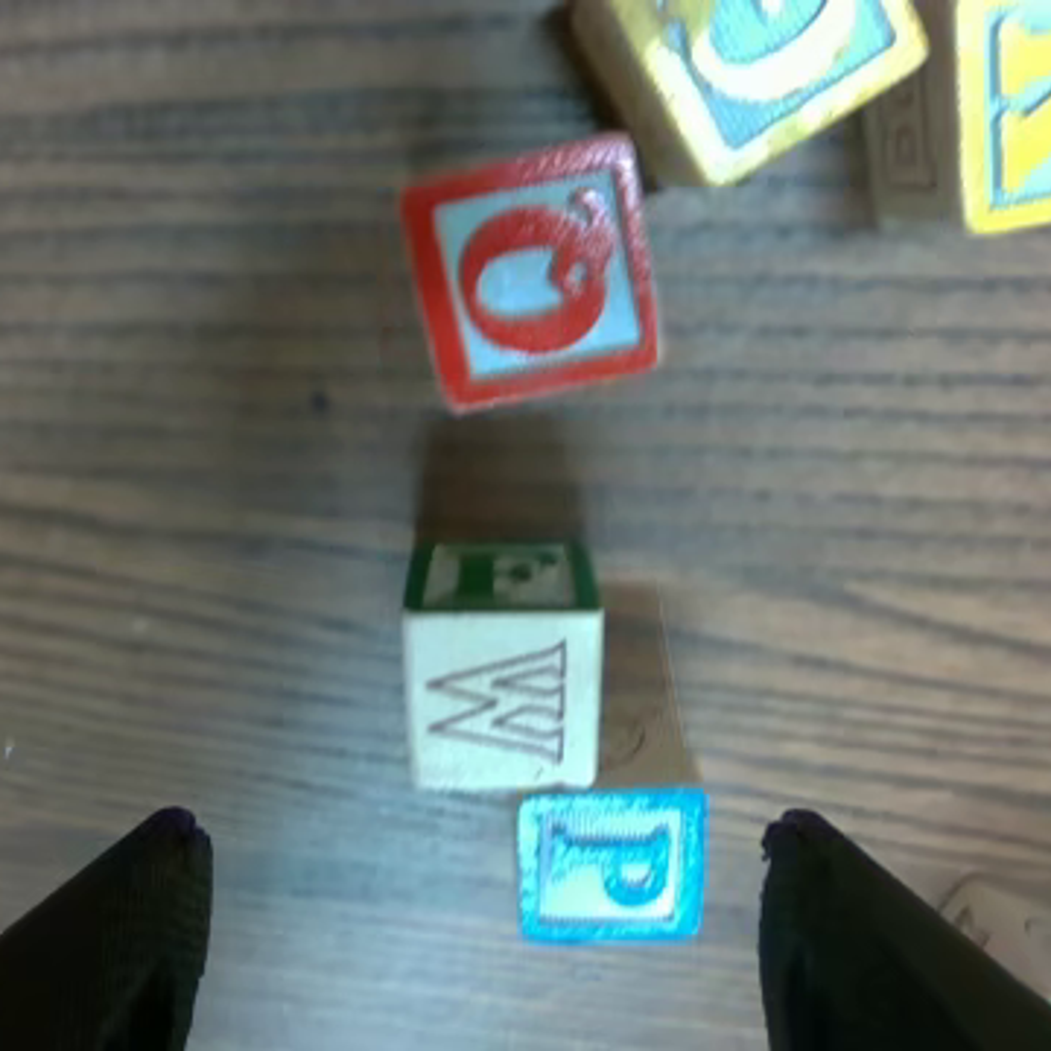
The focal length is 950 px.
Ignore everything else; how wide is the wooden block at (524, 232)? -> 29 millimetres.
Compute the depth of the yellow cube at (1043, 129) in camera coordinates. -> 113 millimetres.
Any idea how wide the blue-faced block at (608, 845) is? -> 29 millimetres.
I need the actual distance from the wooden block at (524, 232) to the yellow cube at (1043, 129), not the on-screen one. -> 64 millimetres.
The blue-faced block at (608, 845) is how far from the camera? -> 150 millimetres.
